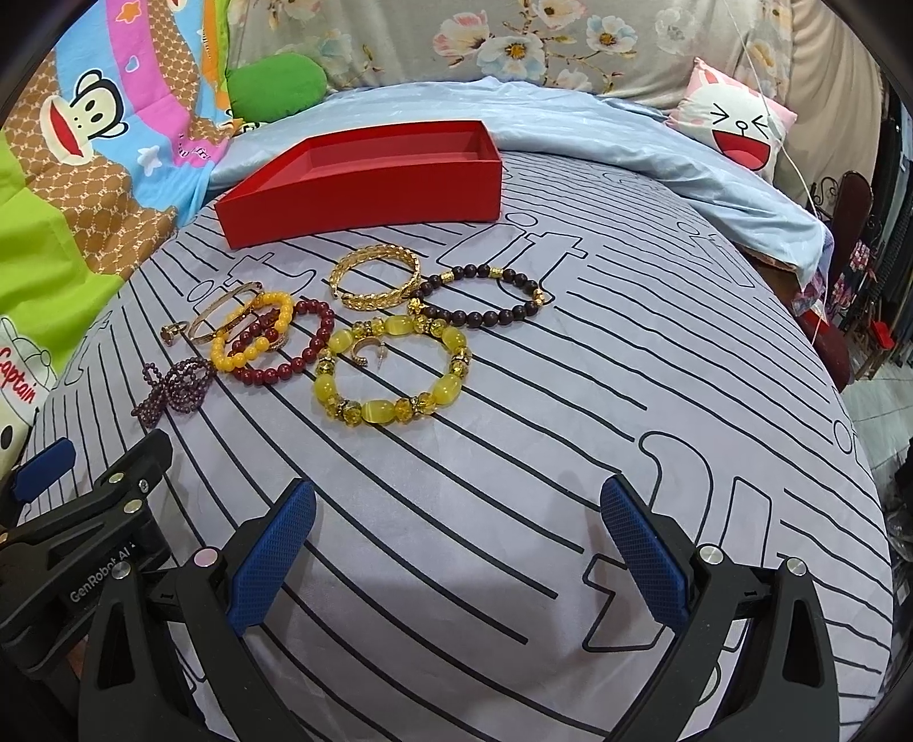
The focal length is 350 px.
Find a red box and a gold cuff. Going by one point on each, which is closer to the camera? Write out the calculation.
Red box: pixel (432, 171), depth ≈ 21.9 cm
Gold cuff: pixel (366, 302), depth ≈ 18.9 cm
Compare the depths: 18.9 < 21.9
Closer: gold cuff
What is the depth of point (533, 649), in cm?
8.7
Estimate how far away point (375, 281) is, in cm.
20.9
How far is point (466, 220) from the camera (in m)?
0.253
